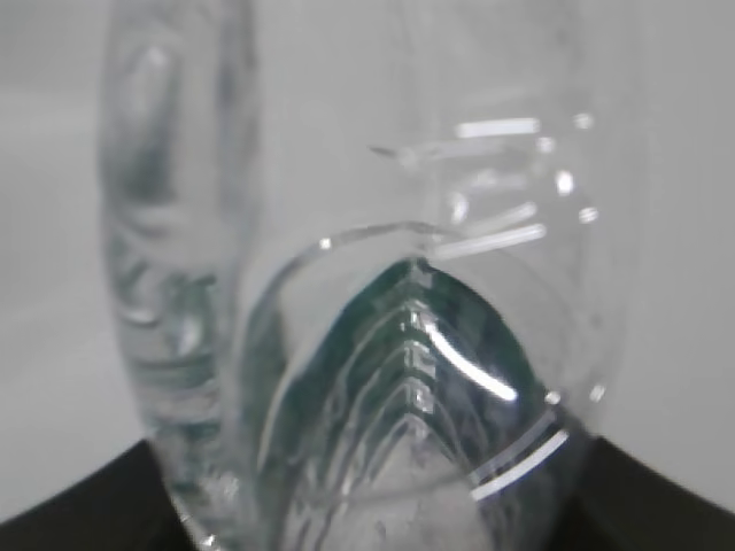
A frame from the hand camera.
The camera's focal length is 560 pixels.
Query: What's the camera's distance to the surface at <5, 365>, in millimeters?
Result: 216mm
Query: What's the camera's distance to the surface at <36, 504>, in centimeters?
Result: 24.3cm
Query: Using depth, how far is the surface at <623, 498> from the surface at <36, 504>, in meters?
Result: 0.258m
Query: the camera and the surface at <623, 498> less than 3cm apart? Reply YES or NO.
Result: NO
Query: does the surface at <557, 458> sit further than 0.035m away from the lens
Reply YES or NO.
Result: YES
